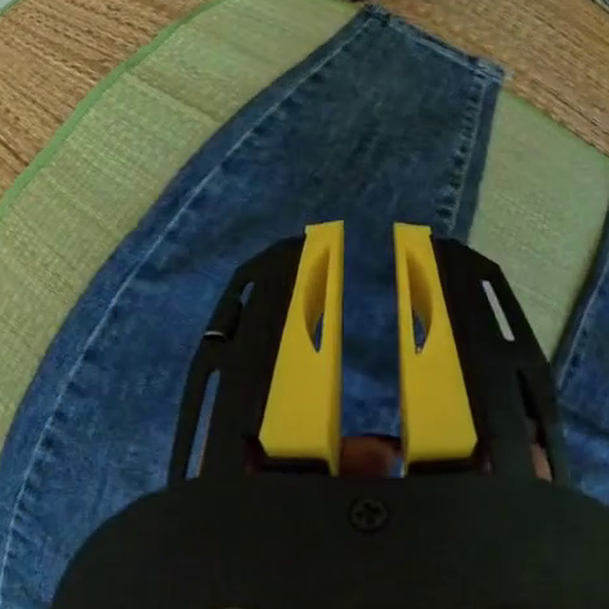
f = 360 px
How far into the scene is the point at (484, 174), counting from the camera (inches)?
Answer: 13.5
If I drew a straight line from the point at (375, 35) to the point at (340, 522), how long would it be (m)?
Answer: 0.484
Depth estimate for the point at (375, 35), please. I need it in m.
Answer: 0.361
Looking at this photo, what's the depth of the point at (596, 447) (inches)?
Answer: 11.1
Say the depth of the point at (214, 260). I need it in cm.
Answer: 30.4
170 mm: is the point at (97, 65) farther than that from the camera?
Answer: yep
